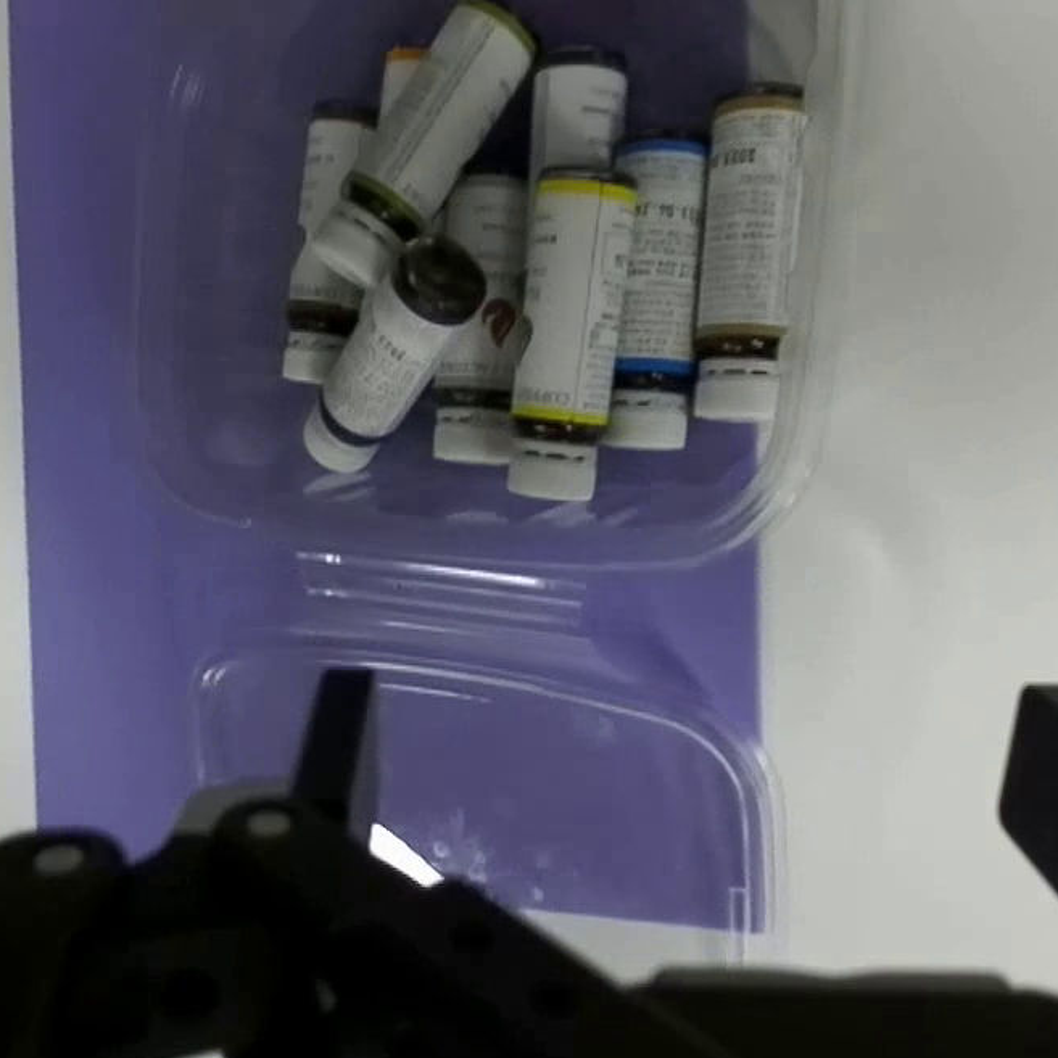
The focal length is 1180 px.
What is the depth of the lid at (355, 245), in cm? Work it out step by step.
Physical span ≈ 2.1 cm
Edges: (323, 224), (390, 268)
Span in pixels = √((390 − 323)² + (268 − 224)²) = 80 px
Distance = focal length × physical span / span in pixels = 1180 × 2.1 / 80 = 31.0 cm
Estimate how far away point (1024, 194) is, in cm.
27.9
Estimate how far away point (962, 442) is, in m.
0.287
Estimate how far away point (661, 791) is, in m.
0.325
